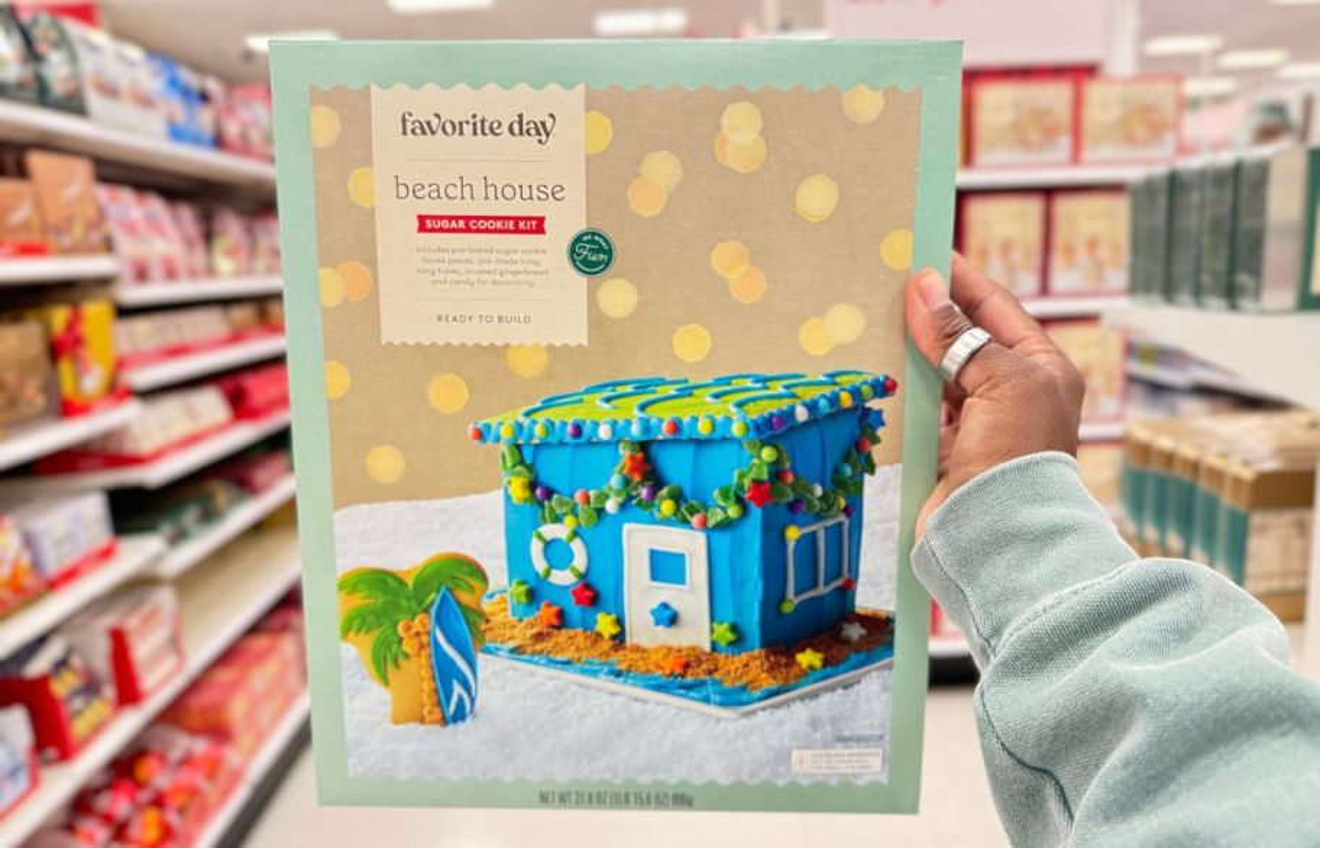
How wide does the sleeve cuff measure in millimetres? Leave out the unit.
76
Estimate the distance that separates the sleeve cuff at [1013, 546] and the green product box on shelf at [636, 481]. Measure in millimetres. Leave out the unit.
169
